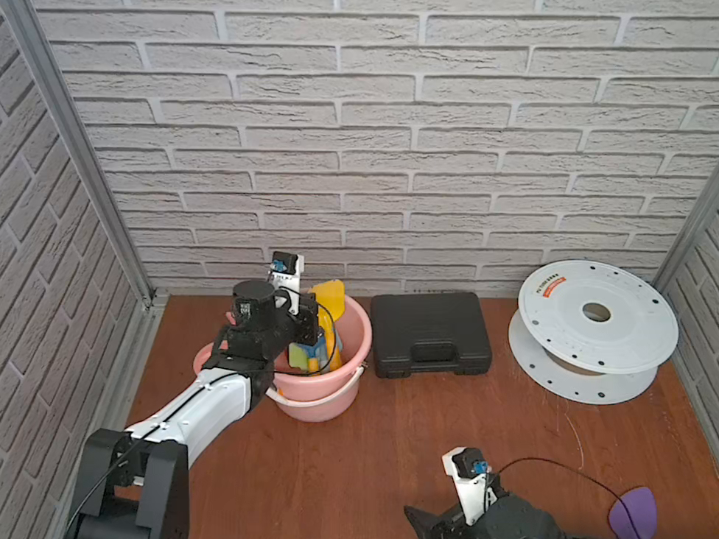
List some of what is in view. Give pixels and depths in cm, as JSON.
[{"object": "black plastic tool case", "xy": [437, 330], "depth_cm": 110.2}, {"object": "white empty filament spool", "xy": [596, 333], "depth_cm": 103.8}]
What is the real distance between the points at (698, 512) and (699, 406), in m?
0.277
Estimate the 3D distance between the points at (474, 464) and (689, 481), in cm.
53.5
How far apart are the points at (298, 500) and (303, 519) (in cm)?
3.3
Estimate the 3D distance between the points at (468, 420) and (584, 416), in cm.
22.8
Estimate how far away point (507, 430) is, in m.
1.012
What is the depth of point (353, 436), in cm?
100.6
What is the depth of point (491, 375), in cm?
108.9
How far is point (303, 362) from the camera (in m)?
1.006
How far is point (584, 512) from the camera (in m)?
0.917
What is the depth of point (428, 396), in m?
1.060
